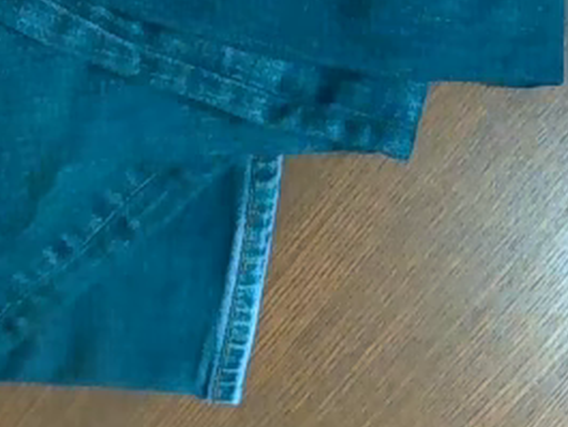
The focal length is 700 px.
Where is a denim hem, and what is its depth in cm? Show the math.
Pixel: (241, 314)
Endpoints: (224, 402), (269, 157)
Apparent size = sqrt((269 - 224)^2 + (402 - 157)^2) = 249 px
Actual size: about 10.3 cm
Depth = focal length * actual size / apparent size = 700 * 10.3 / 249 = 29.0 cm
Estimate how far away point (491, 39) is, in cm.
24.5
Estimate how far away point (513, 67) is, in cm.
25.3
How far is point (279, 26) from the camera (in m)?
0.229
